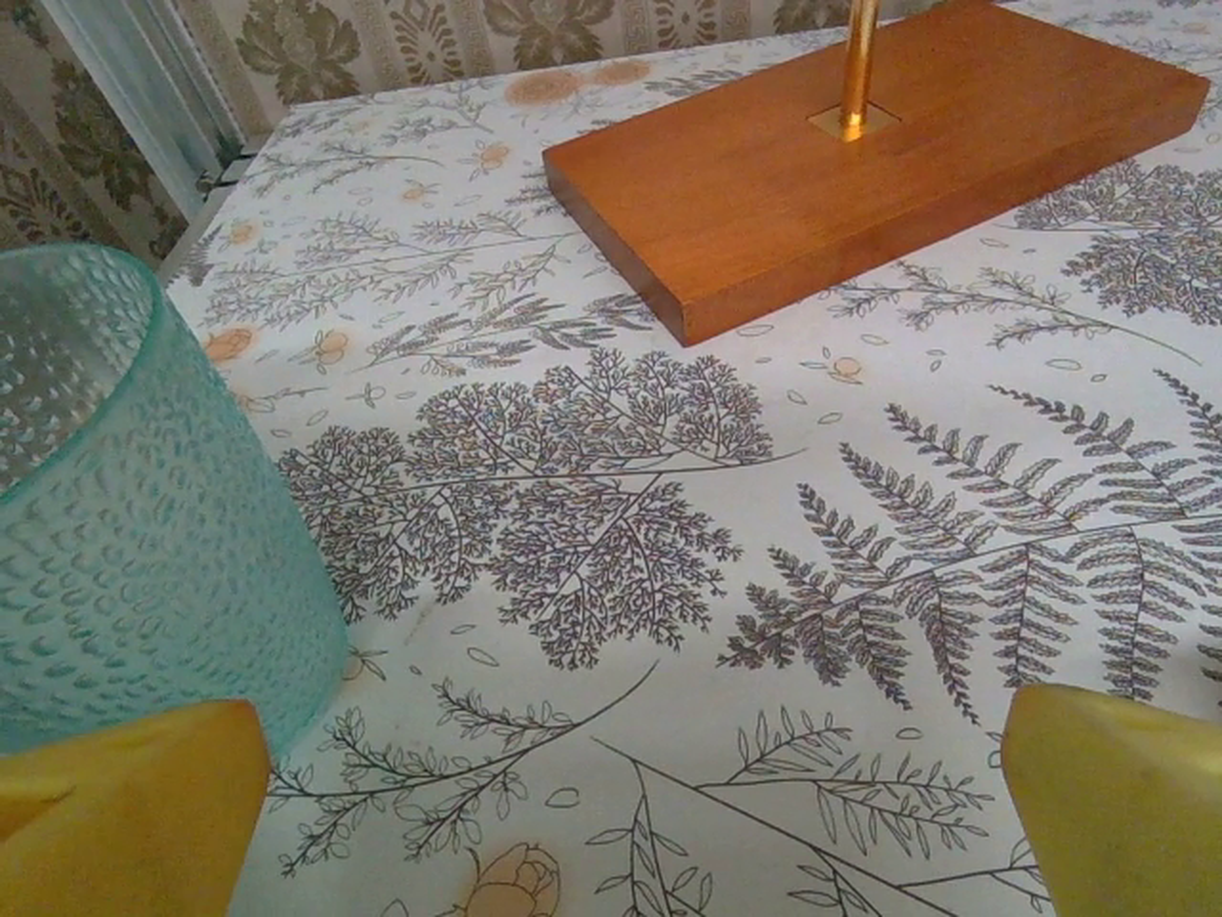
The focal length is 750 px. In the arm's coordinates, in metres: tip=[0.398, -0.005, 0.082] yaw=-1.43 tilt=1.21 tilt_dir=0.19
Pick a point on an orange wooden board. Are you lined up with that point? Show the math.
Orange wooden board: at (728, 209)
Where the gripper would land if lowered straight down: (679, 874)
Gap right in the image ≈ 0.031 m
Gap up in the image ≈ 0.195 m
Image right, in the arm's axes = (cos(yaw), sin(yaw)) = (cos(-1.43), sin(-1.43)) = (0.140, -0.990)
Image up, in the arm's axes = (-sin(yaw), cos(yaw)) = (0.990, 0.140)
Move = gap right × image right + gap up × image up = 0.031 × (0.140, -0.990) + 0.195 × (0.990, 0.140) = (0.197, -0.003) m
Goal = tip + move = (0.398, -0.005) + (0.197, -0.003) = (0.595, -0.008) m
Length of the move = √(0.197² + (-0.003)²) = 0.197 m
Lined up (within 0.02 m)? 0.197 ≥ 0.02, so no
